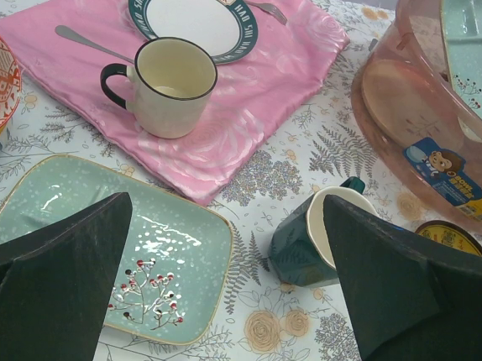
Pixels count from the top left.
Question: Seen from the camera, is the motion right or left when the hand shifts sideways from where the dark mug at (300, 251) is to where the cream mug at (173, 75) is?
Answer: left

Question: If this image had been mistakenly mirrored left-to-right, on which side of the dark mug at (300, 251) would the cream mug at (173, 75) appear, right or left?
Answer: right

